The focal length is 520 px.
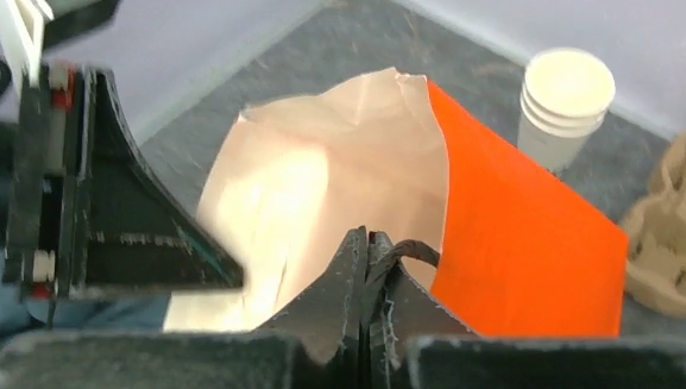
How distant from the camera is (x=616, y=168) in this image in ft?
2.022

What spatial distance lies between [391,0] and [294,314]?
2.679 ft

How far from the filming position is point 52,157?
21.0 cm

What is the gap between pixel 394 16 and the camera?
2.645ft

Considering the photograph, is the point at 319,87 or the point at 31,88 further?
the point at 319,87

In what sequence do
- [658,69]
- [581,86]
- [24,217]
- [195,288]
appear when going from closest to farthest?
[24,217], [195,288], [581,86], [658,69]

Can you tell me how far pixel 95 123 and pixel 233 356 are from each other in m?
0.220

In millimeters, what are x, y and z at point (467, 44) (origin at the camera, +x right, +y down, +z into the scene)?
(188, -225, 756)

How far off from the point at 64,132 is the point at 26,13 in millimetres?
50

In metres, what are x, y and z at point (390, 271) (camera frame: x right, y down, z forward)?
(0.010, 0.016, 0.108)

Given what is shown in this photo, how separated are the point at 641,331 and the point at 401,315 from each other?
0.531 m

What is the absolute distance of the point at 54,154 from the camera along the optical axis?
211 millimetres

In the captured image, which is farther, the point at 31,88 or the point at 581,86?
the point at 581,86

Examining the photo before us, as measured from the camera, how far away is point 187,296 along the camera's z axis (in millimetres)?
260

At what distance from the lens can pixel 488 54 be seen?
742 millimetres

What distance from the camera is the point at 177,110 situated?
0.737 m

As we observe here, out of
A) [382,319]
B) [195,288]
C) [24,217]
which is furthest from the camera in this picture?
[195,288]

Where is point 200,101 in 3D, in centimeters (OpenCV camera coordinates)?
(-20.2, -13.3, 74.3)

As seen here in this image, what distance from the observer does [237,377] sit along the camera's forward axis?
3.3 centimetres

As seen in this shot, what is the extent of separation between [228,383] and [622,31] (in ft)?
2.334

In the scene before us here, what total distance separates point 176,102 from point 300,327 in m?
0.721

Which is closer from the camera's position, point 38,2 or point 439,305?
point 439,305

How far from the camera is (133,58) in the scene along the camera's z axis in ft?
2.391
